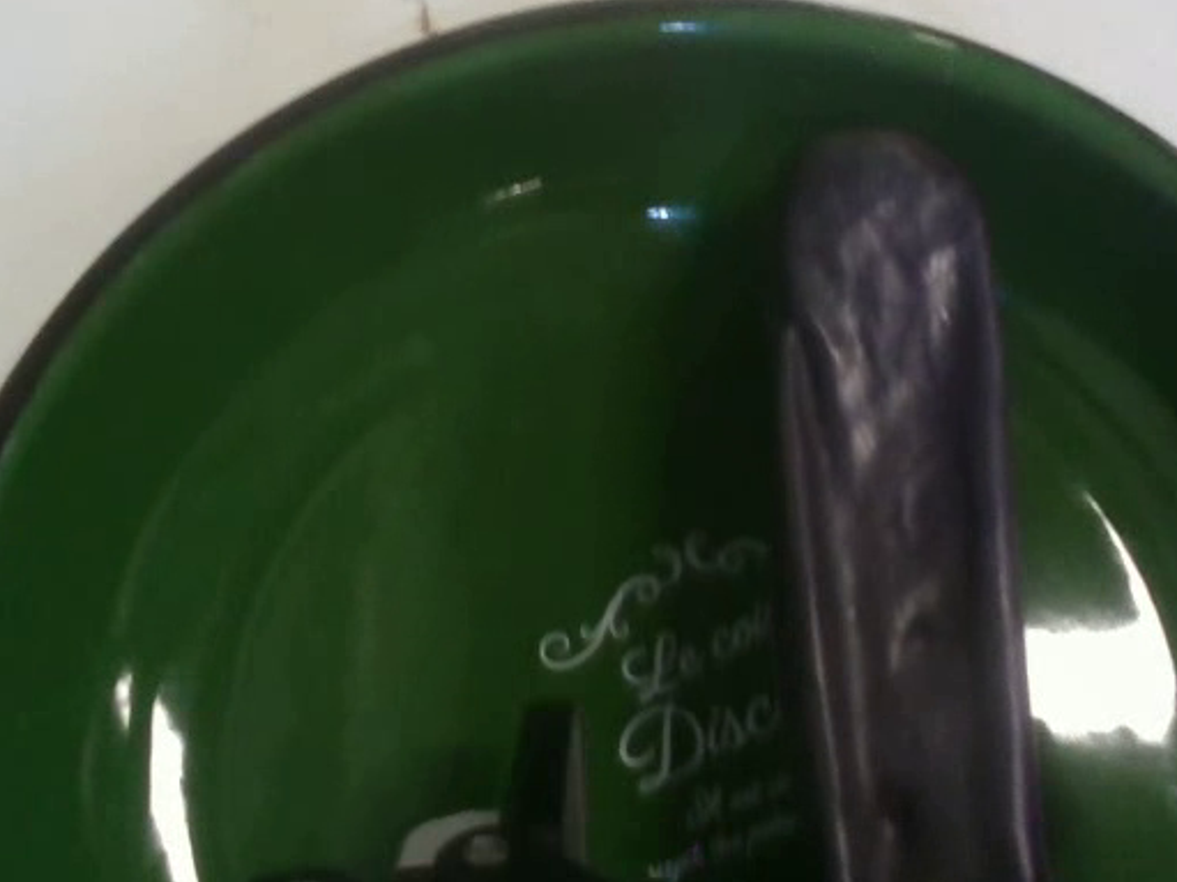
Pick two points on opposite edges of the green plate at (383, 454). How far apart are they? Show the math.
Real size ≈ 13.2 cm
Edges: (569, 11), (644, 878)
Apparent size = sqrt((644 - 569)^2 + (878 - 11)^2) = 870 px
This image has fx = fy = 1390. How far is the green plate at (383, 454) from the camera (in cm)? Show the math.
Depth = focal length * real size / apparent size = 1390 * 13.2 / 870 = 21.1 cm
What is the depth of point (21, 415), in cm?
19.5
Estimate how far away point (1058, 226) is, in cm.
21.9
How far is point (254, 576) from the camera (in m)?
0.211
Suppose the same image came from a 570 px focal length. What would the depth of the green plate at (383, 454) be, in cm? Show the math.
Depth = focal length * real size / apparent size = 570 * 13.2 / 870 = 8.6 cm
